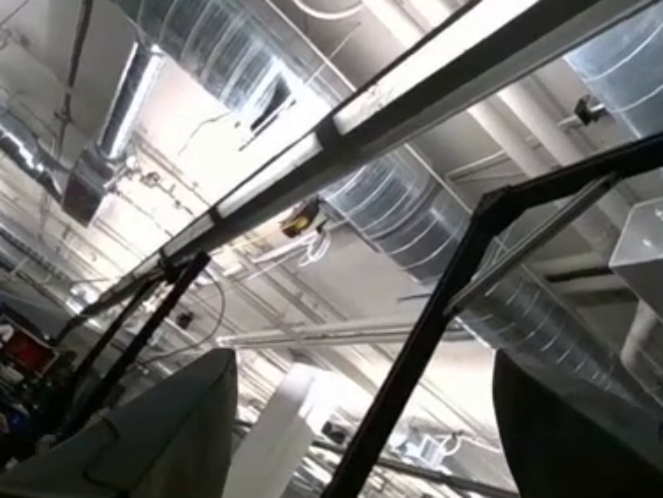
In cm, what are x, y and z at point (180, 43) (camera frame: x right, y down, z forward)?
(-63.5, -86.1, 241.6)

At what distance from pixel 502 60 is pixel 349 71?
4.542ft

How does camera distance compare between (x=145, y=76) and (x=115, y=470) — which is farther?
(x=145, y=76)

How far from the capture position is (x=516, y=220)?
931 mm

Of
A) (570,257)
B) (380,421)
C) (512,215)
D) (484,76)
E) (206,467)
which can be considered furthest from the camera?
(570,257)

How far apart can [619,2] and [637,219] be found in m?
1.182

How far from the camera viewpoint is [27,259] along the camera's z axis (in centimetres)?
543.1

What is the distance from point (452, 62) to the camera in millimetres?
1357

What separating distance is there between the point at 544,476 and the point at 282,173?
7.170 feet

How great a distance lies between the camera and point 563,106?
2.226 metres

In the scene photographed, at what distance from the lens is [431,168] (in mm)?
2917

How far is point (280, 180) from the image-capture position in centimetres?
225.8

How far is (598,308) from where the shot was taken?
3067mm

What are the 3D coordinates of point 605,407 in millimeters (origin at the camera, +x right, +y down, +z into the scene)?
(38, 22, 79)

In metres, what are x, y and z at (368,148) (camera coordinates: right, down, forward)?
(0.114, -0.309, 1.795)

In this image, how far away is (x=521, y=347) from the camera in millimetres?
2974

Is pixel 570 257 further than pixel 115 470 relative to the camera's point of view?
Yes

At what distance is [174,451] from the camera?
68 millimetres

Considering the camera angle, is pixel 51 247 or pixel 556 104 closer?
pixel 556 104

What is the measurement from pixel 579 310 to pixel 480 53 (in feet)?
7.485

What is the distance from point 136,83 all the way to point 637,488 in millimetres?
3457

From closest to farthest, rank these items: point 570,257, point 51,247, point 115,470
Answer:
point 115,470
point 570,257
point 51,247

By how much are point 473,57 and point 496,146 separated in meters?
1.325
